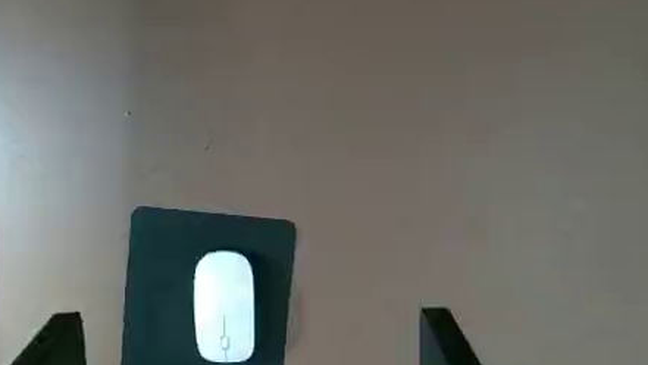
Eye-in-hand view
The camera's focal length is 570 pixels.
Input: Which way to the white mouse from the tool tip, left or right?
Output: left
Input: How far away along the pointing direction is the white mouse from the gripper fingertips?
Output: 36.1 cm
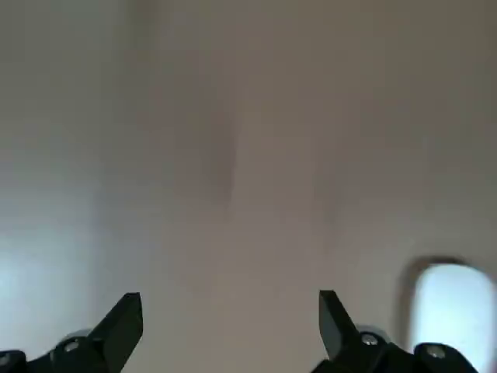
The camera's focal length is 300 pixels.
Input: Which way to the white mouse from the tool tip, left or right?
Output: right
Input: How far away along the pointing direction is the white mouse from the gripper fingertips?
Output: 8.3 cm
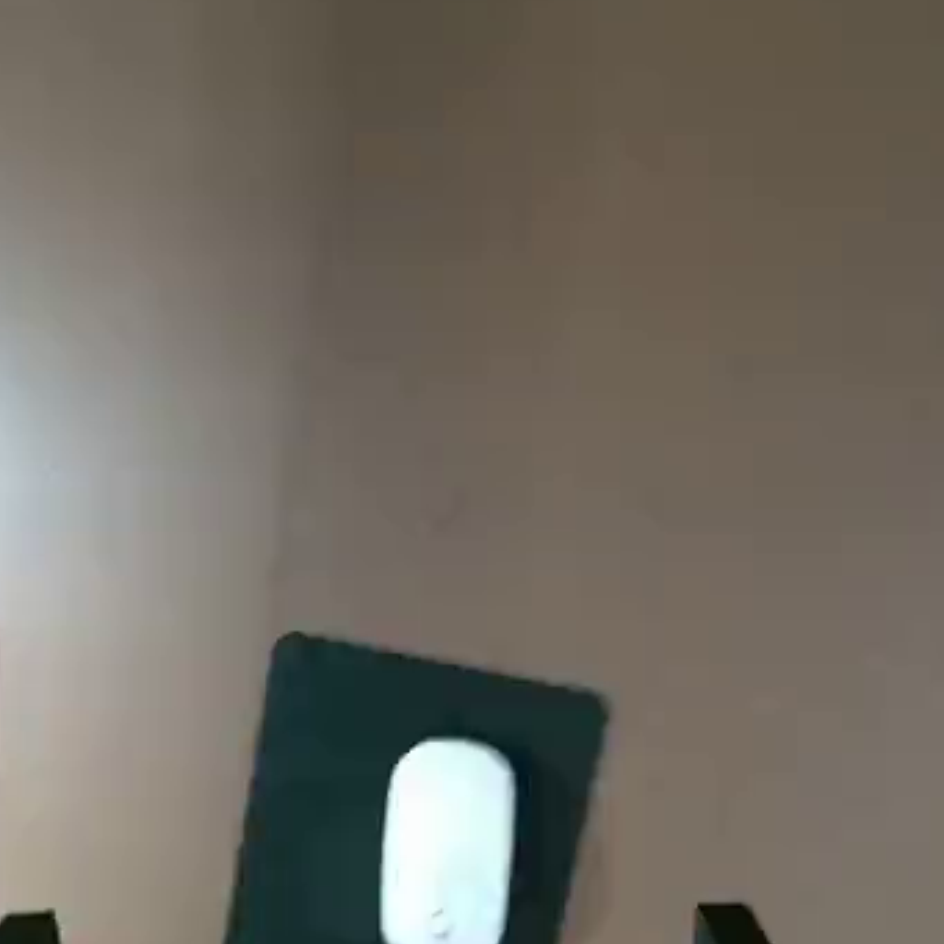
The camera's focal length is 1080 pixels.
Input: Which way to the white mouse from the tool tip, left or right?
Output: right
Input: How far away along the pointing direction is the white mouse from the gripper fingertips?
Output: 32.1 cm
